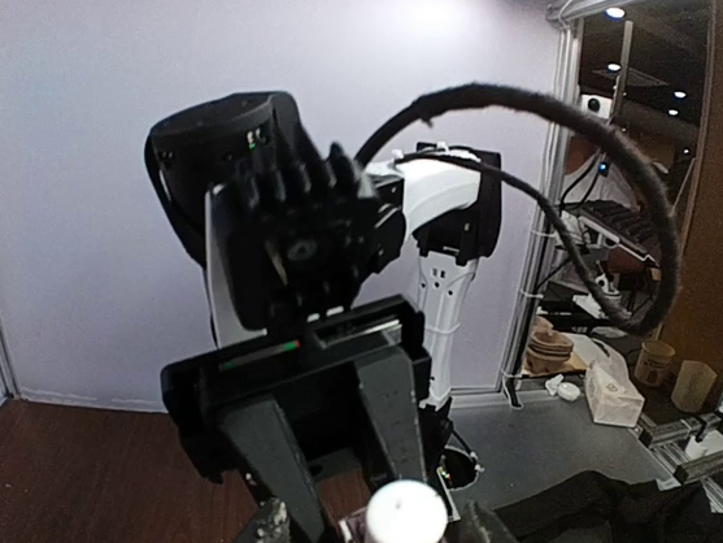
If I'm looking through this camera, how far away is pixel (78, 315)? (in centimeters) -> Close to 66.3 cm.
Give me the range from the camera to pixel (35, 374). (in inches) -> Looks like 26.8 in.
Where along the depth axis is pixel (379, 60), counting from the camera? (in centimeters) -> Approximately 61.9 cm.
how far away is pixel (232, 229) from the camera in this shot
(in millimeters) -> Its depth is about 83 mm.
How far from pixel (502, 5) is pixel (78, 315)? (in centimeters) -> Around 89.6 cm.
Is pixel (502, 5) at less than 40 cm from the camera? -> No
